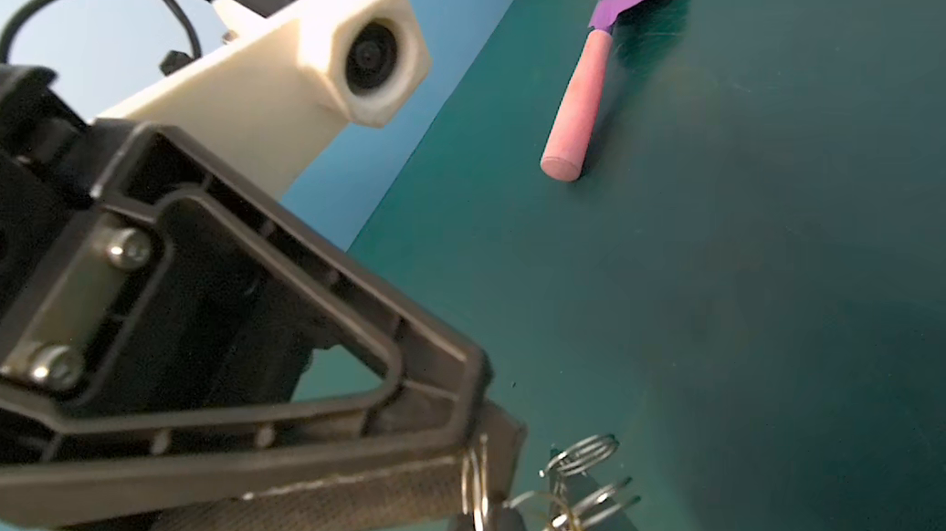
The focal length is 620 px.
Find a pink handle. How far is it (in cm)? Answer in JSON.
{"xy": [572, 130], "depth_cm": 38.0}
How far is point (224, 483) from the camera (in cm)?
9.3
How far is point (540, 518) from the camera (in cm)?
25.2
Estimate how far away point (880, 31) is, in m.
0.267
